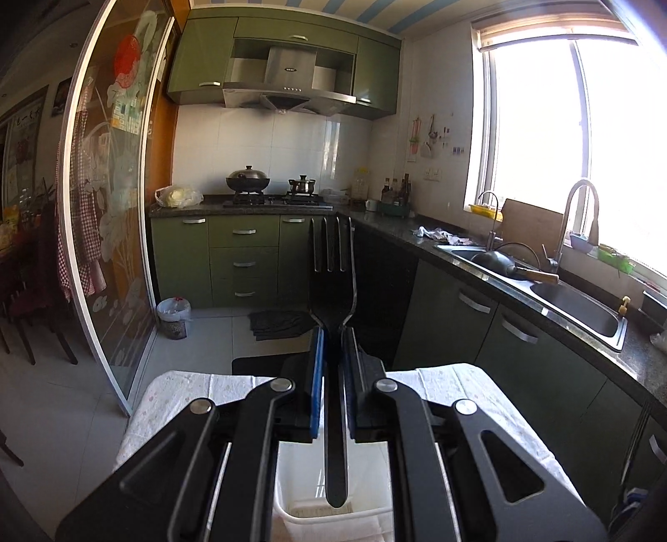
Depth reading at the point at (x=143, y=198)? Answer in meters. Roughly is fine.
1.2 m
please estimate depth for the point at (x=363, y=321)
Answer in meters. Roughly is fine.
1.5 m
How far away does the point at (x=207, y=158) sit from the point where this was shot? Answer in meters. Roughly is fine.
1.8 m
depth of the point at (x=253, y=174)
Answer in meters. Roughly is fine.
1.6 m
